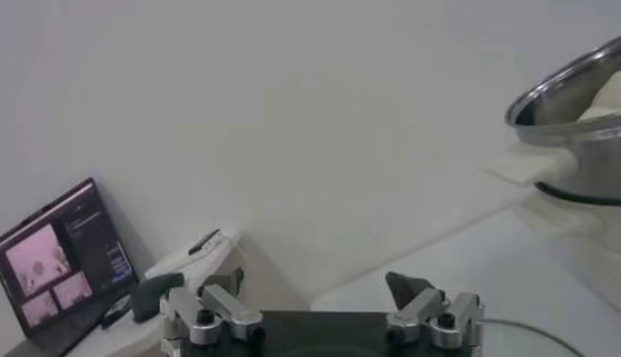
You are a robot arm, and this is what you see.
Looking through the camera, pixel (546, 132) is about 31cm away.
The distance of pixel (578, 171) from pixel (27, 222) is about 101cm.
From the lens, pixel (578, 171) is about 31cm away.
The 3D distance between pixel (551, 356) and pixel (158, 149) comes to 71cm.
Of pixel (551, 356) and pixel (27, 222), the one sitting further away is pixel (27, 222).
